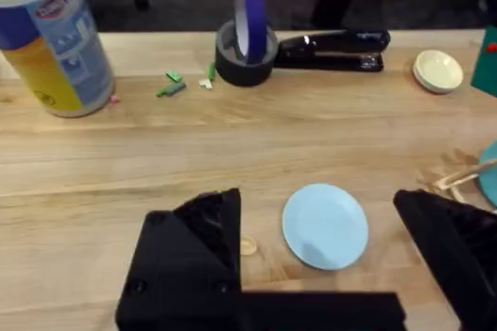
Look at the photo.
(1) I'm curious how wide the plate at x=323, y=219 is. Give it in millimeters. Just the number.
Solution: 114
